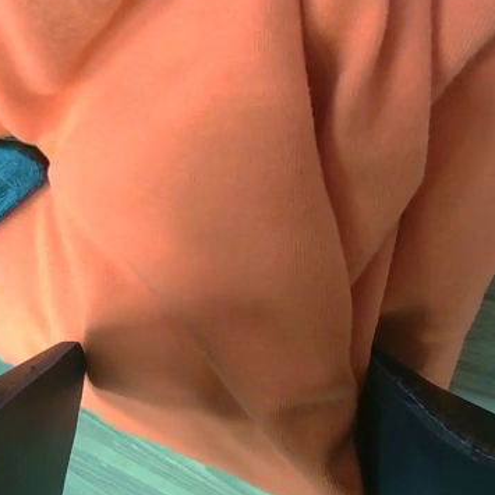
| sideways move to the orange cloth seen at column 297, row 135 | 17 millimetres to the right |
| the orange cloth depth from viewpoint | 93 millimetres |
